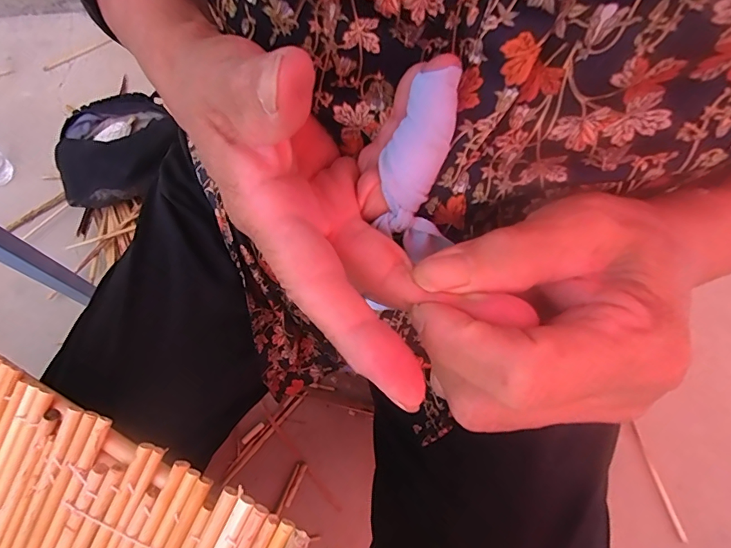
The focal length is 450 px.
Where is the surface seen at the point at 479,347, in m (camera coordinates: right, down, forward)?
(0.032, 0.021, 0.130)

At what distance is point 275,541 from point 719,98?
0.214m

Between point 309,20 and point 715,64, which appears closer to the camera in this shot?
point 715,64

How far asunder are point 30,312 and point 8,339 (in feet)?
0.191

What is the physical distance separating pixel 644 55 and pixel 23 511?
28.9cm

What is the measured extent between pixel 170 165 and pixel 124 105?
54.9 cm

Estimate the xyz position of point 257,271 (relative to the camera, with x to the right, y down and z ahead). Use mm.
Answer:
(-77, -2, 313)

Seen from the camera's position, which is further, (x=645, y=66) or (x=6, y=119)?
(x=6, y=119)

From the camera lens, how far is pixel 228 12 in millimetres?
187

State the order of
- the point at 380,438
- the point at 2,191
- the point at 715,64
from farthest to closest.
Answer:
the point at 2,191, the point at 380,438, the point at 715,64

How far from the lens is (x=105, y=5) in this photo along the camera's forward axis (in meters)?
0.223

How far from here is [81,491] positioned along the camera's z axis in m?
0.174

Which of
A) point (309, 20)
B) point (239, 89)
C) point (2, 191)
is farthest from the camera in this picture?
point (2, 191)

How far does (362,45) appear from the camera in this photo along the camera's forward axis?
6.92 inches

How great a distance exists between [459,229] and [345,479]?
585 mm

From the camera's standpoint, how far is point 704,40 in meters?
0.142

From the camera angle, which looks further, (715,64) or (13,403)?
(13,403)

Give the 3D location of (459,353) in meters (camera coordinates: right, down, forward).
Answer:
(0.027, 0.023, 0.134)

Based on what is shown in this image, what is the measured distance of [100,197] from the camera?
0.707m

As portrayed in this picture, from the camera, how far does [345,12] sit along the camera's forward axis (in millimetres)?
167

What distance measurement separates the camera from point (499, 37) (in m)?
0.164

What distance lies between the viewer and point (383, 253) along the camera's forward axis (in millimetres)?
161

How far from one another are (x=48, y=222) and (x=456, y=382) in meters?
0.881
